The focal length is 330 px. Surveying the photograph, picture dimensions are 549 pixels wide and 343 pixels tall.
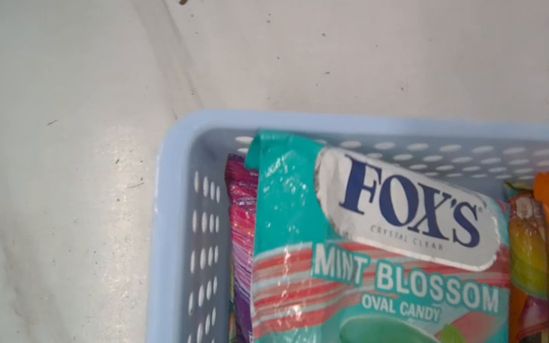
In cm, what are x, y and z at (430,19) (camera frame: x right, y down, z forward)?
(10.6, -9.6, 22.6)

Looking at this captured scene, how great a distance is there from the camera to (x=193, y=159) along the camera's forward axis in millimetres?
128

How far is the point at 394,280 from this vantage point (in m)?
0.126

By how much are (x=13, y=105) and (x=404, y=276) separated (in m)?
0.233

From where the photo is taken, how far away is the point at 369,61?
0.219m

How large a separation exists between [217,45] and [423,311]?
18.2 cm

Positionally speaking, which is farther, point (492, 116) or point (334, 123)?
point (492, 116)

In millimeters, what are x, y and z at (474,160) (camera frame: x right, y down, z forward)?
(99, -5, 159)

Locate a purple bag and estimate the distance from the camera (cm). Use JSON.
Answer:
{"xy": [240, 226], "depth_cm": 14.7}

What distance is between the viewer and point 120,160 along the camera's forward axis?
204 millimetres

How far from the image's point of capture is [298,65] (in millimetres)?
217

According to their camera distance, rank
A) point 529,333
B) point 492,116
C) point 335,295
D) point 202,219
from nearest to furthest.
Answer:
1. point 335,295
2. point 202,219
3. point 529,333
4. point 492,116

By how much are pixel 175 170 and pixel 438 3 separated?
21.1cm

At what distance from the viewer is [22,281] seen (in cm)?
19.2

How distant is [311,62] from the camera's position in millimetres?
218

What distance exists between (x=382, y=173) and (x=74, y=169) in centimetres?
17.5

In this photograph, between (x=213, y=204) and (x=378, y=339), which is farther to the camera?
(x=213, y=204)

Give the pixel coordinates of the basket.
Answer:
(448,125)

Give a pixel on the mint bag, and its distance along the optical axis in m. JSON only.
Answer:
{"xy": [371, 282], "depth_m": 0.124}

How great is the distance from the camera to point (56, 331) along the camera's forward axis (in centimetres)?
18.7
